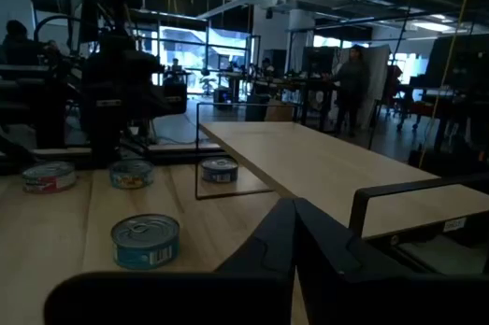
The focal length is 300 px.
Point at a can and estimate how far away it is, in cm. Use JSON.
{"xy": [146, 233], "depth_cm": 38.6}
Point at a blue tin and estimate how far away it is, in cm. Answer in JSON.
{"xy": [132, 172], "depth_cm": 59.4}
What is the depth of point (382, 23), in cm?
404.8
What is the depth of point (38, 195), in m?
0.52
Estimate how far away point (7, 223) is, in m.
0.43
